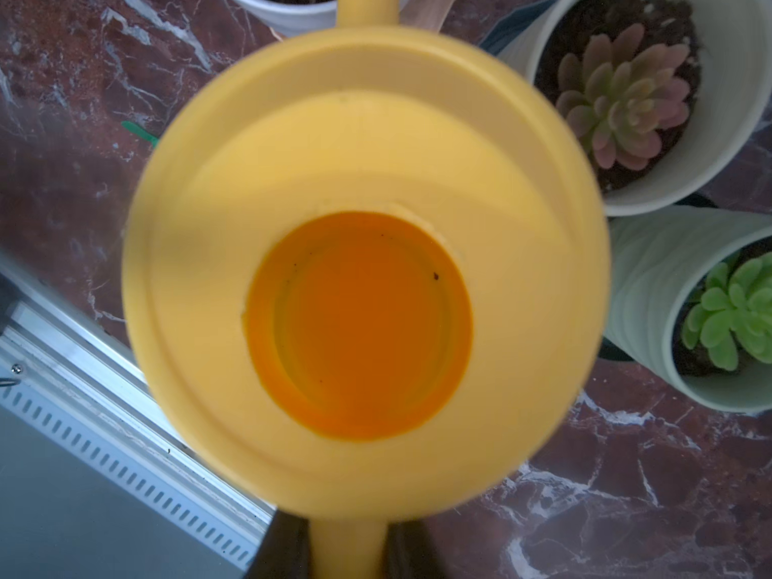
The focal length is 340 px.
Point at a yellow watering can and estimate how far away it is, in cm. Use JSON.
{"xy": [401, 144], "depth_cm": 6.6}
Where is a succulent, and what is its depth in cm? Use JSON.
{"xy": [625, 94], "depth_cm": 15.7}
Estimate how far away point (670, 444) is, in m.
0.313
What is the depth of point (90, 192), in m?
0.278
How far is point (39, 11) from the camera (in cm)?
24.5
